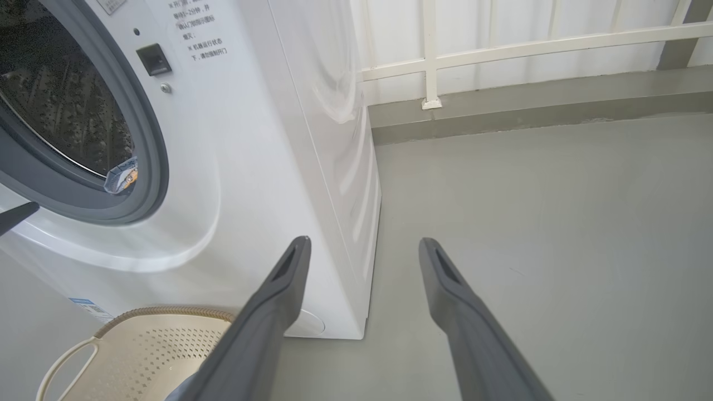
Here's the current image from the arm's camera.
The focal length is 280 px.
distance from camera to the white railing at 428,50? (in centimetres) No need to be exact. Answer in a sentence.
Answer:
It's about 90 cm away.
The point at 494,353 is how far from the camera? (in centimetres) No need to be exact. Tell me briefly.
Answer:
Roughly 6 cm from the viewpoint.
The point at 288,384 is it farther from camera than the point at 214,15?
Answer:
yes
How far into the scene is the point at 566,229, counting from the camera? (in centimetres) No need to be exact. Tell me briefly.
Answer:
Around 54 cm.
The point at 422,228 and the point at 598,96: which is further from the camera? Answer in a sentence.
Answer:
The more distant is the point at 598,96.
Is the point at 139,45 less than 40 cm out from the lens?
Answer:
yes
